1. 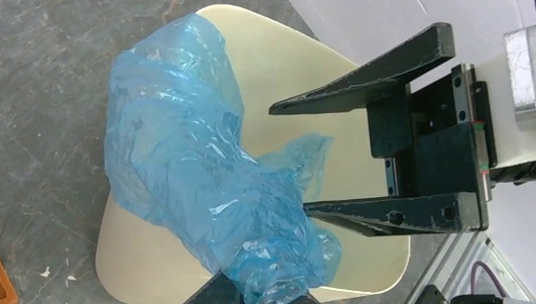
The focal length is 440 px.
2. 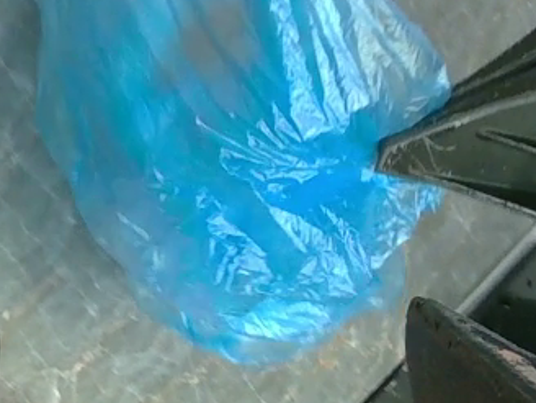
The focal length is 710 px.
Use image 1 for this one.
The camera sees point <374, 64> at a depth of 27.8 centimeters.
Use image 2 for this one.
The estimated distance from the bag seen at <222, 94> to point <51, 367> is 15.2 centimeters.
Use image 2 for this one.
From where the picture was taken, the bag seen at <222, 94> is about 22.3 centimeters away.
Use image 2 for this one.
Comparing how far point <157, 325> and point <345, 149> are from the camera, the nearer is point <345, 149>.
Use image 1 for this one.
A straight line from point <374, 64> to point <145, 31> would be 43.1 centimeters long.
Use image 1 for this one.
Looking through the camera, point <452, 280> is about 73.6 centimeters away.
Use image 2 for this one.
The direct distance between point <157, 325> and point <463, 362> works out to 23.9 centimeters.
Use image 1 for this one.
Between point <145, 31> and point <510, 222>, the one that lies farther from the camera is point <510, 222>.
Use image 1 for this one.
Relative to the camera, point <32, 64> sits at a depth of 51.3 centimeters.
